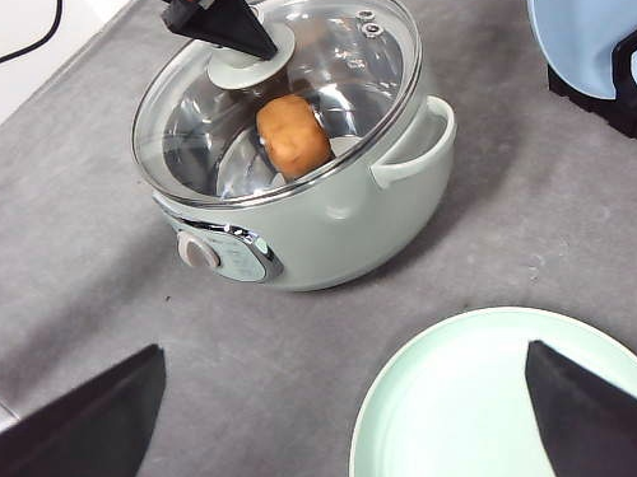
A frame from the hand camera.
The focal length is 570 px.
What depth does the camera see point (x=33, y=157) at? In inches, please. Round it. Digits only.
30
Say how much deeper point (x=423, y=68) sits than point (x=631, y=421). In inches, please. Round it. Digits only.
12
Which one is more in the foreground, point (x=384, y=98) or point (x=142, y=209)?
point (x=384, y=98)
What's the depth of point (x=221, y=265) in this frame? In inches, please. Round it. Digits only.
18
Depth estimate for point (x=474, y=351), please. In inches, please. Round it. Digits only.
16
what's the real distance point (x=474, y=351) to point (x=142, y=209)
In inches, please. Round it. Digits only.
16
